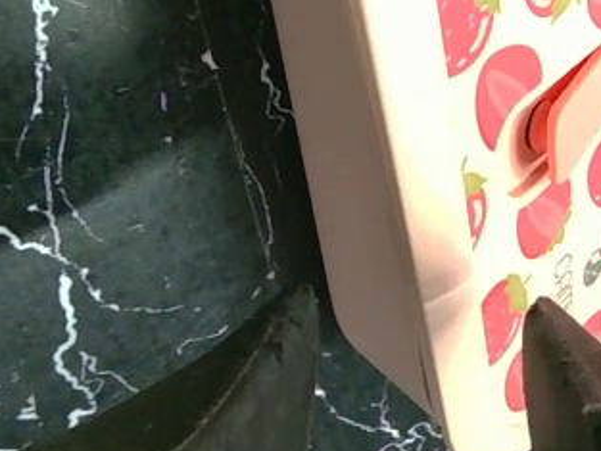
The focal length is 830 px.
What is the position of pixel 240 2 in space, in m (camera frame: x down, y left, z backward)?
(-0.046, 0.011, -0.173)

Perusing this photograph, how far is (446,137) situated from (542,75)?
28mm

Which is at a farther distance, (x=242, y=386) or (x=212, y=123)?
(x=212, y=123)

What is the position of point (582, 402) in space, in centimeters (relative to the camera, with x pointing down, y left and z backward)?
(2.0, -3.1, -8.9)

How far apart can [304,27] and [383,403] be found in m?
0.15

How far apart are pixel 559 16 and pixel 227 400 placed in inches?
3.83

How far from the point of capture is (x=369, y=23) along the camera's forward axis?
123mm

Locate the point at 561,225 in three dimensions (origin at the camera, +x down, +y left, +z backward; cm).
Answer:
(0.0, -5.8, -17.9)

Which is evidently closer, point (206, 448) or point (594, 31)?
point (206, 448)

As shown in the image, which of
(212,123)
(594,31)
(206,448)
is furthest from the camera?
(212,123)

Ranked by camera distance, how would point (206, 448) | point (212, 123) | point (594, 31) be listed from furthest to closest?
1. point (212, 123)
2. point (594, 31)
3. point (206, 448)

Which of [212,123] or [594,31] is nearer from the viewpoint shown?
[594,31]

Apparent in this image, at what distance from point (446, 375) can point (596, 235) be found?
55 millimetres

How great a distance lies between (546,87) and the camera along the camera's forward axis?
15.6 centimetres

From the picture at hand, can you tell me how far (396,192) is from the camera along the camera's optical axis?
0.462 ft

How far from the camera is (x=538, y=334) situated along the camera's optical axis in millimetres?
118

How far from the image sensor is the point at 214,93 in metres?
0.18

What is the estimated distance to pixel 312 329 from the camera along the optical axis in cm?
13.2

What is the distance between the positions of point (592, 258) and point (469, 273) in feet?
0.17

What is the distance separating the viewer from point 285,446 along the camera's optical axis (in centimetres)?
11.0

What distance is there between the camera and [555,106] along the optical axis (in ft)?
0.51

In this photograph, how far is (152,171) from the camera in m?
0.18

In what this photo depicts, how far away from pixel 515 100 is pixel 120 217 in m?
0.08
